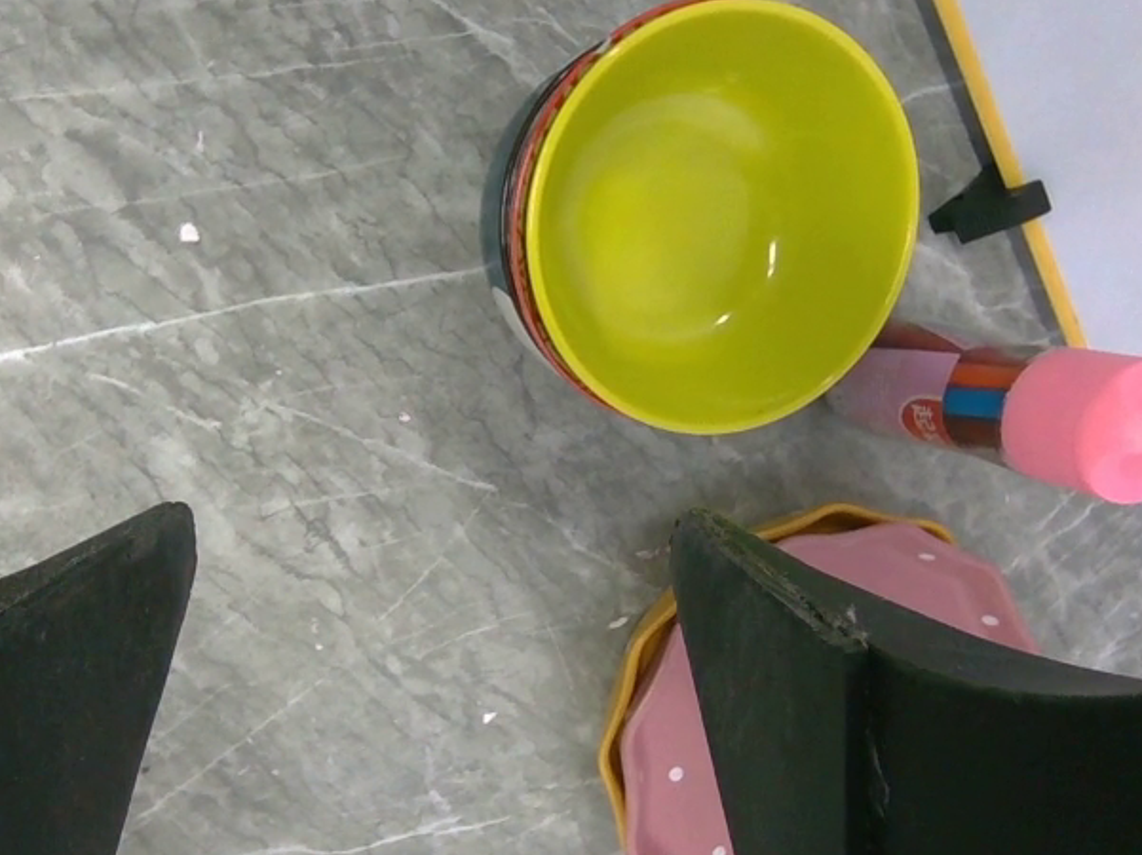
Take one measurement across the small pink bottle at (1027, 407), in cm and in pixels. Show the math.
Actual span ≈ 3.7 cm
Opposite edges: (1018, 470), (1037, 350)
Span in the image = √((1037 - 1018)² + (470 - 350)²) = 121 px
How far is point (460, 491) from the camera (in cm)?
31.9
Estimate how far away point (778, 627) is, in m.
0.10
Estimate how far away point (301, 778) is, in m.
0.33
